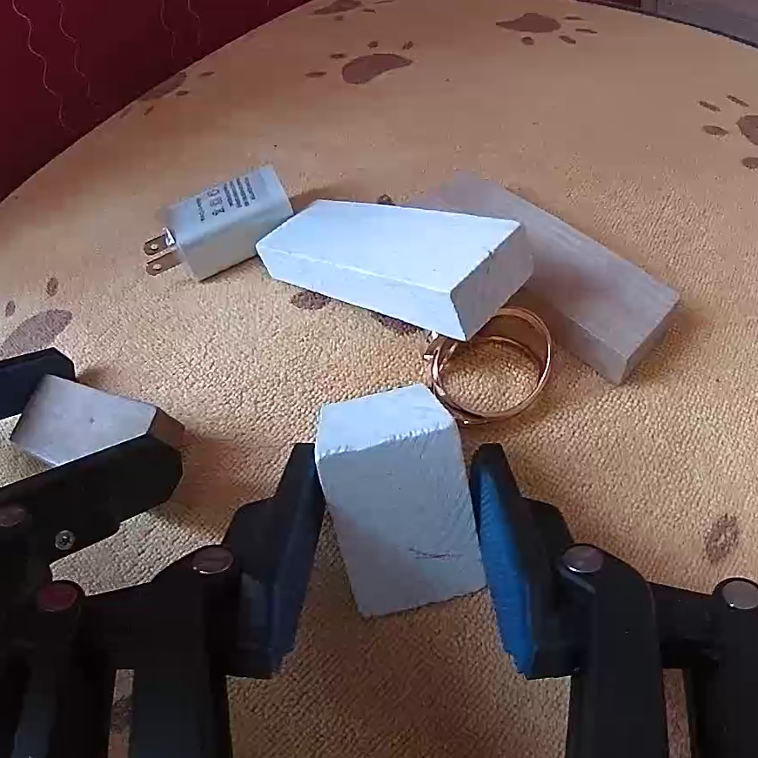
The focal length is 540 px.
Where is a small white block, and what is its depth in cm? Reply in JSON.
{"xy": [391, 470], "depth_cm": 10.7}
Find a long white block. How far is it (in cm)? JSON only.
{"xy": [434, 270], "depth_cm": 12.2}
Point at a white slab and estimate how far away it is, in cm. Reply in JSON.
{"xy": [604, 309], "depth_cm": 13.8}
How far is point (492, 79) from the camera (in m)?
0.26
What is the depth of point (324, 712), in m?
0.10
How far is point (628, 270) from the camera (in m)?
0.14
